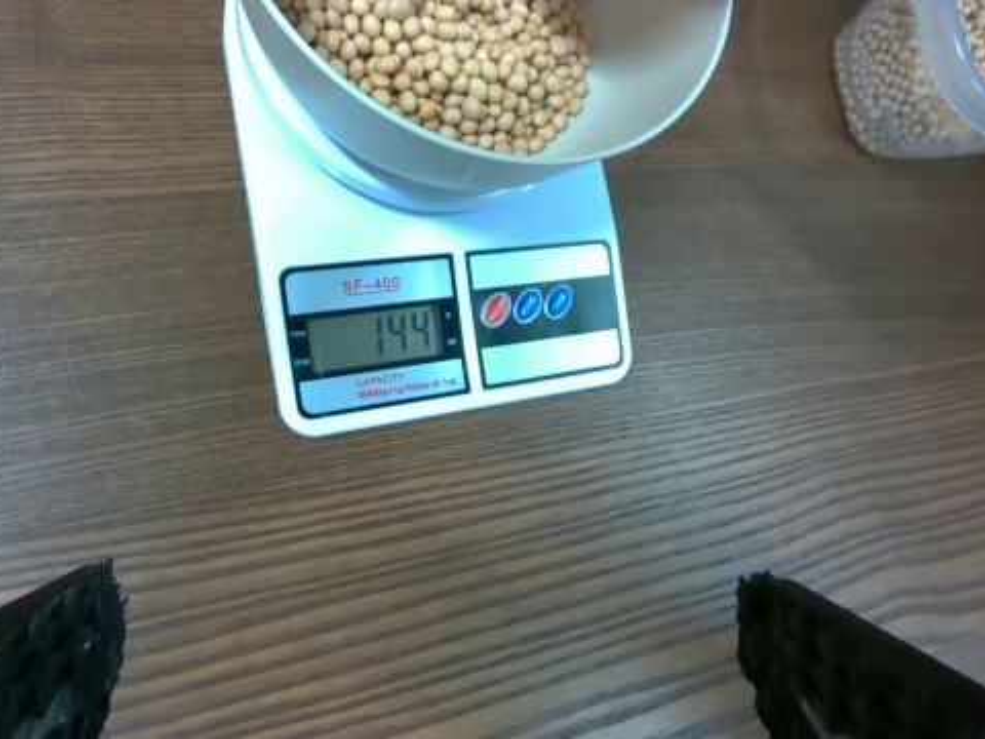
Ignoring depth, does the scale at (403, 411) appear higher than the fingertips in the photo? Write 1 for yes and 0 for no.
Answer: 1.
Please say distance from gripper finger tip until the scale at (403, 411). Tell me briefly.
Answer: I estimate 6.4 in.
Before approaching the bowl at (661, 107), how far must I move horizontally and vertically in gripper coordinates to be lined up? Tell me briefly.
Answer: Move 2.7 in right and 2.1 in up.
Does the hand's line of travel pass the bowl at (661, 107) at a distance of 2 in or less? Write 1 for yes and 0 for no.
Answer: 0
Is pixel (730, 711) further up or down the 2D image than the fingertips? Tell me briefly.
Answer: Pixel (730, 711) is further down in the 2D image.
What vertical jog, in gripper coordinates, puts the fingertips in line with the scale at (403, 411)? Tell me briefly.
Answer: The gripper should go 2.1 in down.
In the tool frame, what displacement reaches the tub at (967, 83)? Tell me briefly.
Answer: It's 9.4 in right, 2.3 in up and 10.2 in forward.
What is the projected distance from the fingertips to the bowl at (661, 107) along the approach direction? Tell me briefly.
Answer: 6.2 in more.
